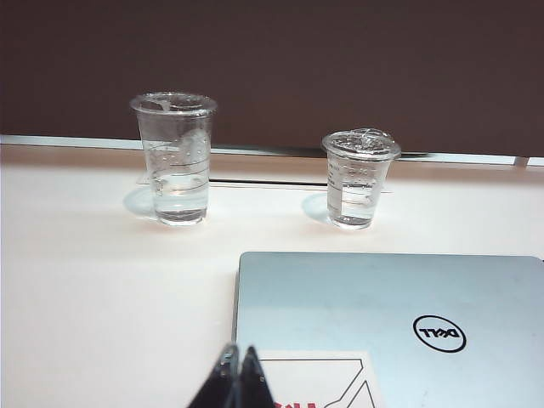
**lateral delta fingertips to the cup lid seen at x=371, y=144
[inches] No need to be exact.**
5 to the right

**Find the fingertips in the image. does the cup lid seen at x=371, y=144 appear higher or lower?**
higher

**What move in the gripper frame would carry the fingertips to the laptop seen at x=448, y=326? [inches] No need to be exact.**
6 to the right, 6 down and 7 forward

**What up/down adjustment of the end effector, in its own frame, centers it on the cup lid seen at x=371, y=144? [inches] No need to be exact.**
3 down

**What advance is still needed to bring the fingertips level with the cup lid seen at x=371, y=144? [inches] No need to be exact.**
15

